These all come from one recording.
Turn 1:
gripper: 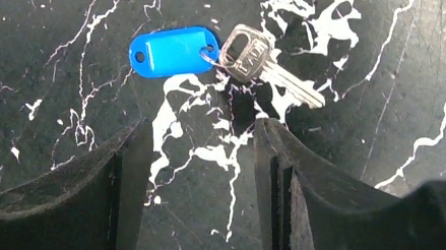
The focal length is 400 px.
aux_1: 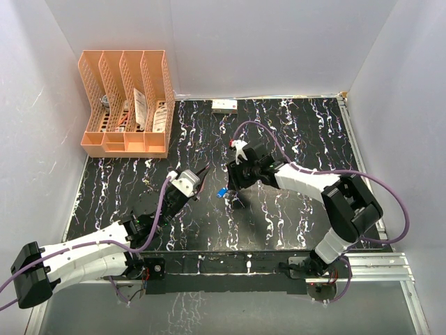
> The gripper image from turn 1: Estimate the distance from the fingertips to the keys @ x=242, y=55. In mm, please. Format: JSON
{"result_mm": 49}
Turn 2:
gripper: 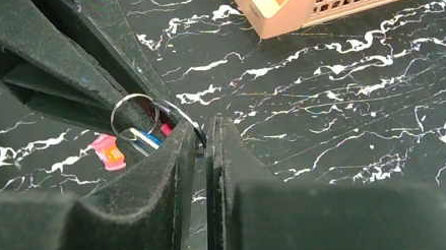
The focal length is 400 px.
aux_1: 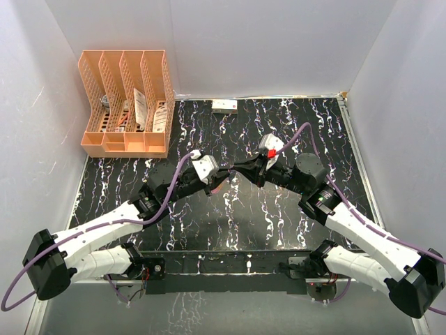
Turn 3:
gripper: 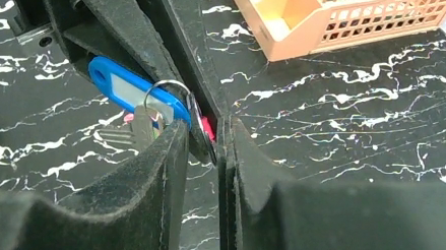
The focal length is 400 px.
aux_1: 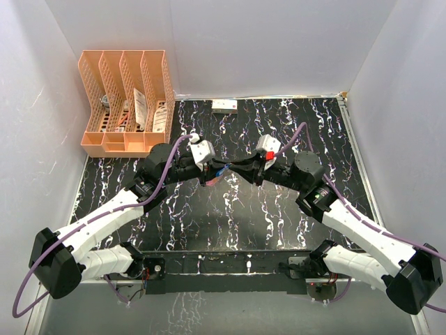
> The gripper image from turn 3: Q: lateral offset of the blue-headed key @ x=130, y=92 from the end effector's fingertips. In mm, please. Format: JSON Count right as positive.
{"right_mm": -29}
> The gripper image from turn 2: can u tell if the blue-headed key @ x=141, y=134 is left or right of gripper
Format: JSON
{"result": "left"}
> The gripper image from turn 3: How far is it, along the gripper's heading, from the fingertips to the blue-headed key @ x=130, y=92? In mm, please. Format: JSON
{"result_mm": 16}
